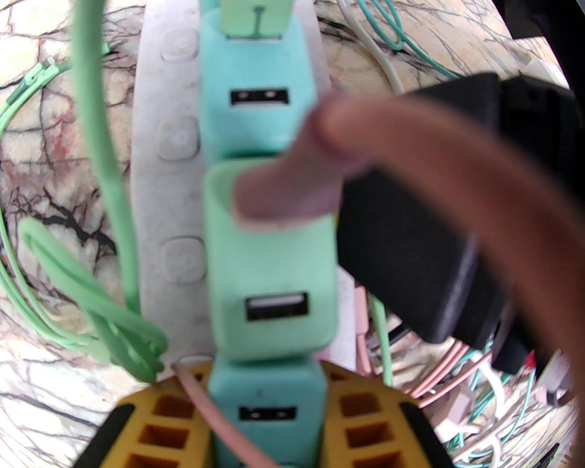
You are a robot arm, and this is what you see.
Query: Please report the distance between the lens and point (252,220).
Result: 0.053 m.
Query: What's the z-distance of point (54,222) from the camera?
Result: 0.122 m.
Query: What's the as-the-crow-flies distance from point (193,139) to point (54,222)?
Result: 0.089 m.
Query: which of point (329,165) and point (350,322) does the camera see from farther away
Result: Point (350,322).
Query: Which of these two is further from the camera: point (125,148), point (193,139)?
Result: Point (125,148).
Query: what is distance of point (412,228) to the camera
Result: 0.058 m.
